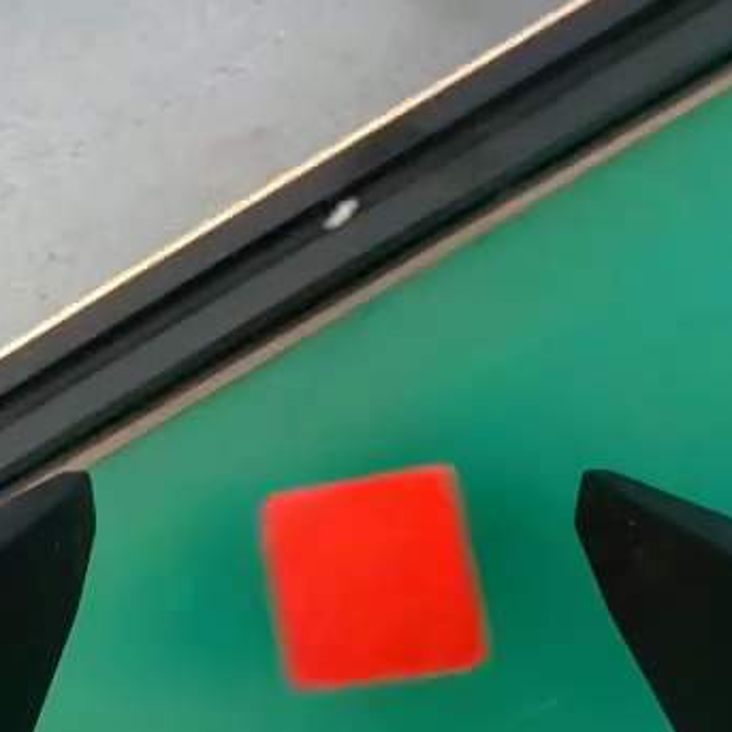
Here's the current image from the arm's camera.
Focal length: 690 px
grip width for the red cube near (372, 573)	0.031 m
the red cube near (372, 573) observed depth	0.104 m
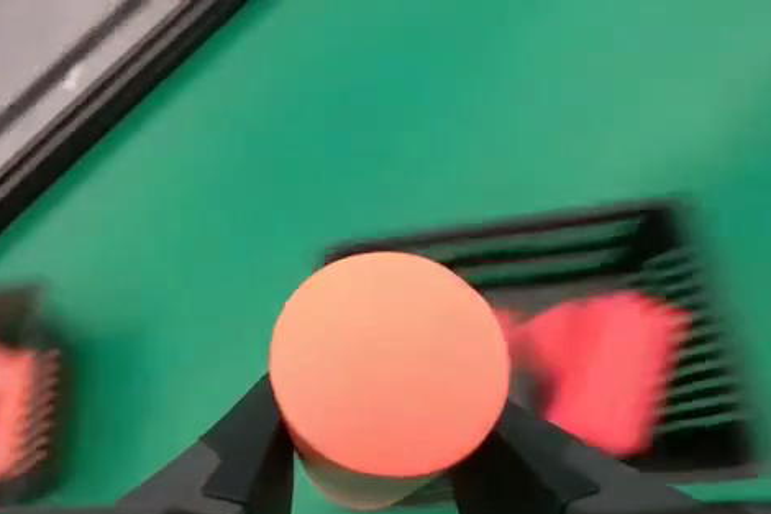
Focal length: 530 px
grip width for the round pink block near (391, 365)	0.032 m
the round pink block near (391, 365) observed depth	0.070 m
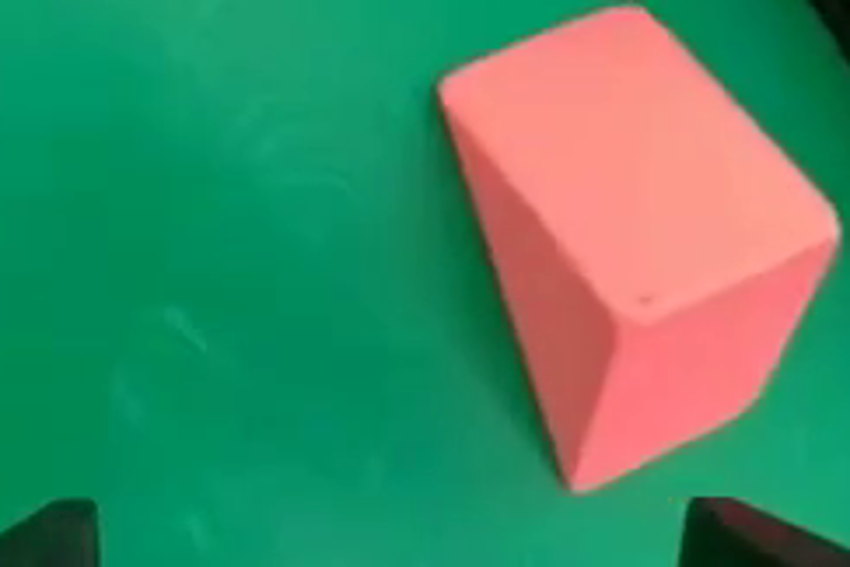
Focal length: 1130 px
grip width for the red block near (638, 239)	0.036 m
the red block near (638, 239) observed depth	0.127 m
